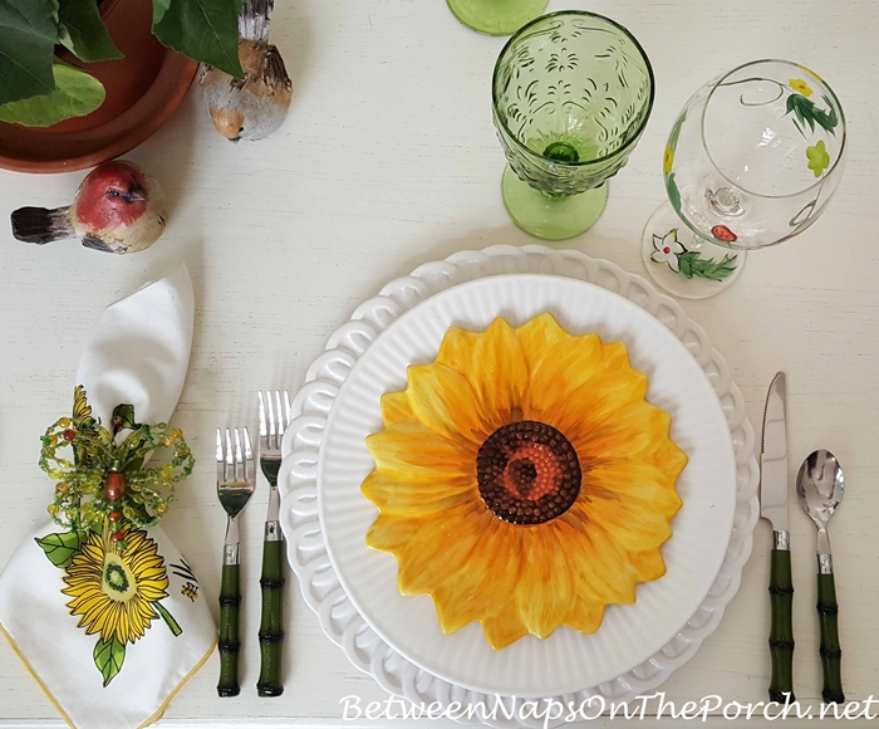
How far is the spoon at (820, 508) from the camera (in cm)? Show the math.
Edges: (822, 448), (822, 697)
True span parallel to the image plane ≈ 21.4 cm
Span in pixels = 697 − 448 = 249 px
Focal length ≈ 740 px
Distance = focal length × true span / span in pixels = 740 × 21.4 / 249 = 63.6 cm
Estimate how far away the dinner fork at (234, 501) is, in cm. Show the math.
Edges: (234, 428), (236, 694)
True span parallel to the image plane ≈ 22.7 cm
Span in pixels = √((236 − 234)² + (694 − 428)²) = 266 px
Distance = focal length × true span / span in pixels = 740 × 22.7 / 266 = 63.2 cm
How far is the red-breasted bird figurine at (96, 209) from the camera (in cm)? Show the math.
Edges: (10, 215), (166, 214)
True span parallel to the image plane ≈ 13.2 cm
Span in pixels = √((166 − 10)² + (215 − 214)²) = 156 px
Distance = focal length × true span / span in pixels = 740 × 13.2 / 156 = 62.6 cm
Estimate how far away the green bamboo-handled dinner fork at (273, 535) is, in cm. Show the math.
Edges: (273, 391), (273, 697)
True span parallel to the image plane ≈ 26.0 cm
Span in pixels = 697 − 391 = 306 px
Distance = focal length × true span / span in pixels = 740 × 26.0 / 306 = 62.9 cm
